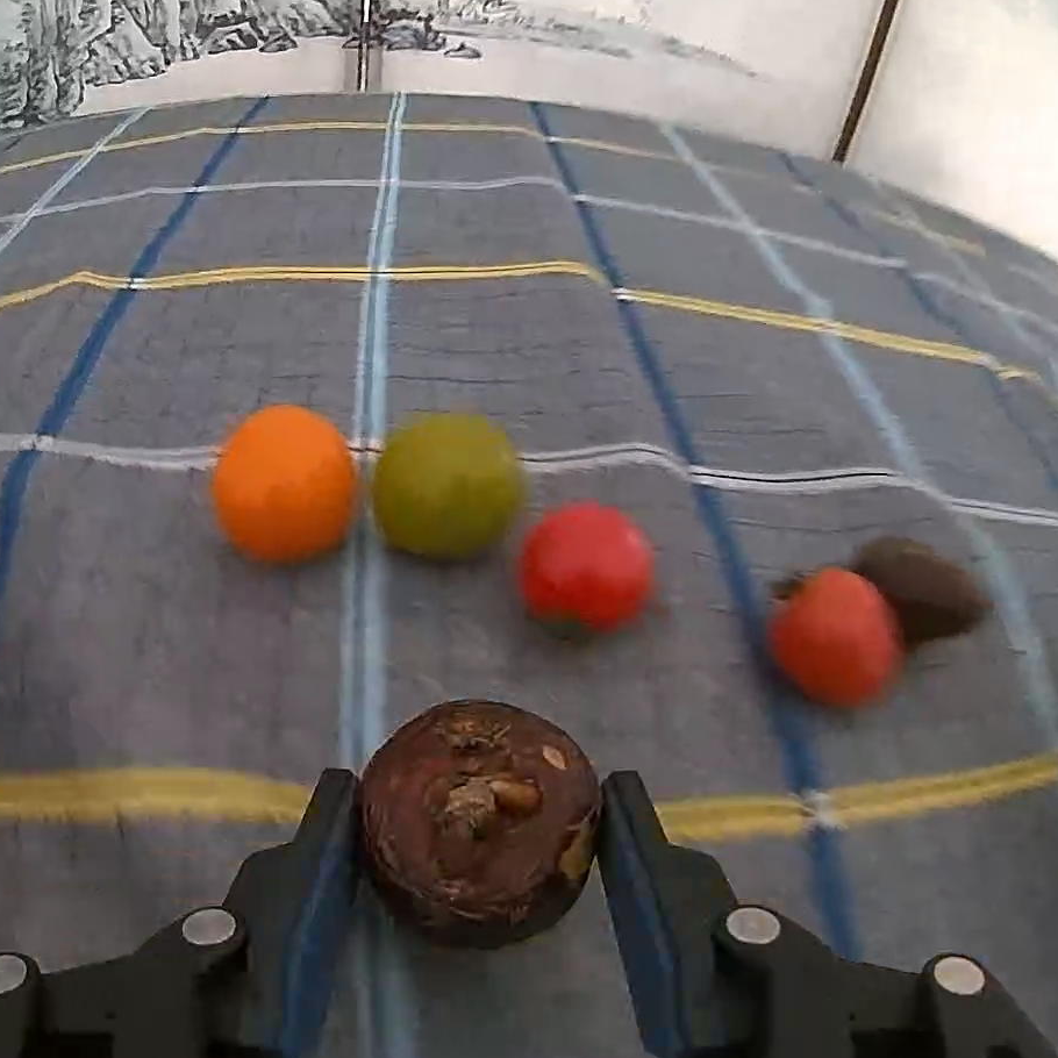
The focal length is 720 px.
Knock the green fruit located at column 448, row 485 into the orange fruit located at column 285, row 483: which way does the orange fruit located at column 285, row 483 go on camera, right or left? left
Which would a tape measure from the camera show a bigger reading for, the dark brown round fruit located at column 483, row 826 or the orange fruit located at column 285, row 483? the orange fruit
If you cut out the dark brown round fruit located at column 483, row 826 and the orange fruit located at column 285, row 483 and pasted them in a row reversing their left-to-right order, which would be leftmost, the dark brown round fruit located at column 483, row 826 or the orange fruit located at column 285, row 483? the dark brown round fruit
A graduated filter darkens the photo progressively toward its bottom edge. Which of the dark brown round fruit located at column 483, row 826 or the orange fruit located at column 285, row 483 gets darkened more? the dark brown round fruit
First claim: the orange fruit located at column 285, row 483 is closer to the camera than the dark brown round fruit located at column 483, row 826. Second claim: the dark brown round fruit located at column 483, row 826 is closer to the camera than the orange fruit located at column 285, row 483. Which should be accepted, the first claim or the second claim? the second claim
